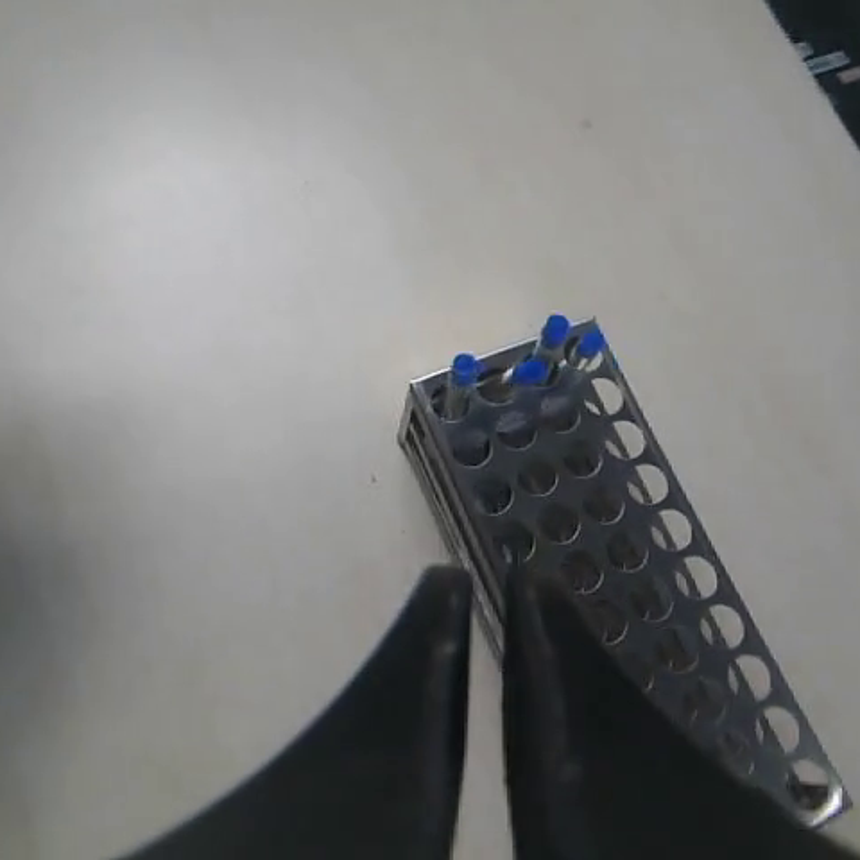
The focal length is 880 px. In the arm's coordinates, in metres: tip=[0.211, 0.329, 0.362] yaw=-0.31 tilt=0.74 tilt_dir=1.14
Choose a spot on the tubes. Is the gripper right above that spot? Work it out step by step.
Tubes: at (533, 375)
Going straight down, the gripper lands at: (396, 715)
Error right in the image ≈ 0.057 m
Error up in the image ≈ 0.160 m
Image right, in the arm's axes = (cos(yaw), sin(yaw)) = (cos(-0.31), sin(-0.31)) = (0.952, -0.305)
Image up, in the arm's axes = (-sin(yaw), cos(yaw)) = (0.305, 0.952)
Move = error right · image right + error up · image up = 0.057 · (0.952, -0.305) + 0.160 · (0.305, 0.952) = (0.103, 0.135) m
Target = tip + move = (0.211, 0.329) + (0.103, 0.135) = (0.314, 0.464) m
Length of the move = √(0.103² + 0.135²) = 0.170 m
Lined up (within 0.02 m)? 0.170 ≥ 0.02, so no
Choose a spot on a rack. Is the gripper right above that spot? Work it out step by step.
Rack: at (660, 558)
Going straight down, the gripper lands at: (396, 715)
Error right in the image ≈ 0.124 m
Error up in the image ≈ 0.072 m
Image right, in the arm's axes = (cos(yaw), sin(yaw)) = (cos(-0.31), sin(-0.31)) = (0.952, -0.305)
Image up, in the arm's axes = (-sin(yaw), cos(yaw)) = (0.305, 0.952)
Move = error right · image right + error up · image up = 0.124 · (0.952, -0.305) + 0.072 · (0.305, 0.952) = (0.140, 0.031) m
Target = tip + move = (0.211, 0.329) + (0.140, 0.031) = (0.351, 0.360) m
Length of the move = √(0.140² + 0.031²) = 0.143 m
Lined up (within 0.02 m)? 0.143 ≥ 0.02, so no
